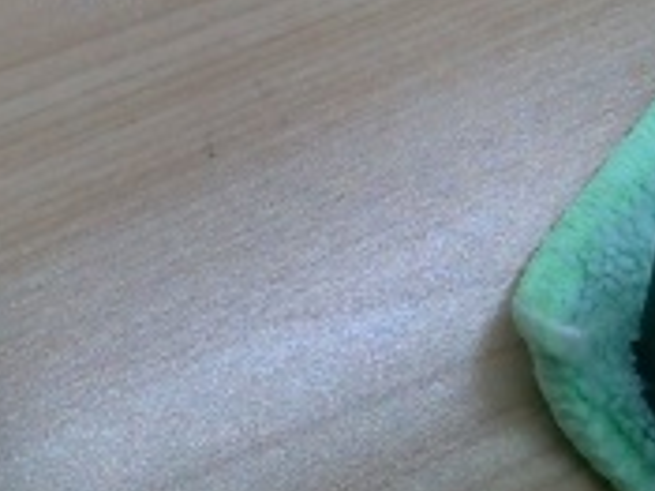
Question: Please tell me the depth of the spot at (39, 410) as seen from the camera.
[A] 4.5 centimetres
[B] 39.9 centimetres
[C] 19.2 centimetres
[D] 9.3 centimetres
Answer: D

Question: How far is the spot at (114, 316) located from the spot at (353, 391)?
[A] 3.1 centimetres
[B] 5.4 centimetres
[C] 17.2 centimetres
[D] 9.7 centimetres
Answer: A

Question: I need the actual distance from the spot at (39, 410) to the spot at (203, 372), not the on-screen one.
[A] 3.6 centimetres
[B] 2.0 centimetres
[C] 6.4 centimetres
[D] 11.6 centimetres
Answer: B

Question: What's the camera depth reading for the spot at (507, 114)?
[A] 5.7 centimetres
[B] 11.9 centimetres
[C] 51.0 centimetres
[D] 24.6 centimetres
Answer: B

